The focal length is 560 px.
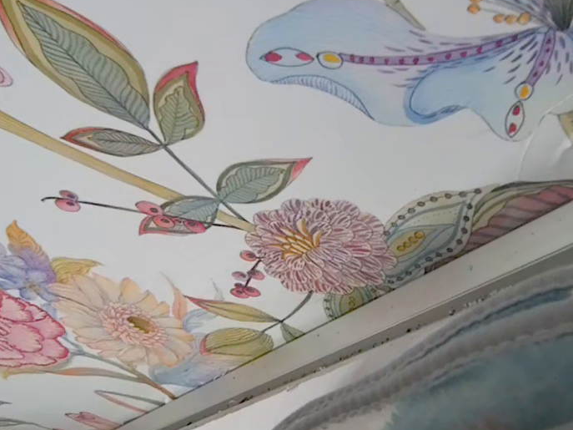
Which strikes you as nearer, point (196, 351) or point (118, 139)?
point (118, 139)

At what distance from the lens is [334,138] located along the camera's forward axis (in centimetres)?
26.2

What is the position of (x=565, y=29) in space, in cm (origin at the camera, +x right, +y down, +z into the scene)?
(10.5, -6.4, 19.9)

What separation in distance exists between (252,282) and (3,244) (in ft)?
0.505

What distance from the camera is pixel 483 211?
10.87 inches

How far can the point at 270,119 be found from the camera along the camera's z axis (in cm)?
25.9

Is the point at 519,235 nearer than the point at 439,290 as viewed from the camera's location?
Yes

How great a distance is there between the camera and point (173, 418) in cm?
52.7

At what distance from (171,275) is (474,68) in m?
0.236

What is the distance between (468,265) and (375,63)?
0.118m

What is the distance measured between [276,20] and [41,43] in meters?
0.098

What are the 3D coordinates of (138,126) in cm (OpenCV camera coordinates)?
(-6.6, -3.8, 27.7)

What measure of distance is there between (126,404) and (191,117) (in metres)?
0.409

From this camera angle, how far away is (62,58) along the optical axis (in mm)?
252

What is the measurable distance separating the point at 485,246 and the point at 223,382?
26.8 centimetres

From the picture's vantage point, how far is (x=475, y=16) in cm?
20.2

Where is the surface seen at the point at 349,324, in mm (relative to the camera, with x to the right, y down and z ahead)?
(42, 66, 357)

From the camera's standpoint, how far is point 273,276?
360 mm

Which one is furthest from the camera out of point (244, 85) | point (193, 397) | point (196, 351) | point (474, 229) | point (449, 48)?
point (193, 397)

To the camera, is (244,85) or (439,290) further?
(439,290)

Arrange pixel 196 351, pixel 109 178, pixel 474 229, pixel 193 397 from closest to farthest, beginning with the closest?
1. pixel 474 229
2. pixel 109 178
3. pixel 196 351
4. pixel 193 397

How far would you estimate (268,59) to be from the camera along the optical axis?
23.4 cm

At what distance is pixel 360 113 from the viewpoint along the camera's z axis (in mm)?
248
